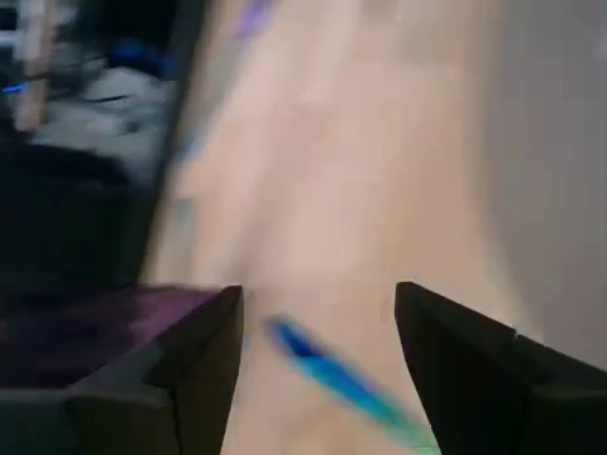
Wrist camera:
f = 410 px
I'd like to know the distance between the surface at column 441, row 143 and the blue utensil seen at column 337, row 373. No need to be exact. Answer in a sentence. That's roughly 6 inches.
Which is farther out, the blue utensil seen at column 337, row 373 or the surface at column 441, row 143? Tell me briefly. The blue utensil seen at column 337, row 373, I'd say.
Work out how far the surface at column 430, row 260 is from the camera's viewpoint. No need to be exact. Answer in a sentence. It's 8 inches away.
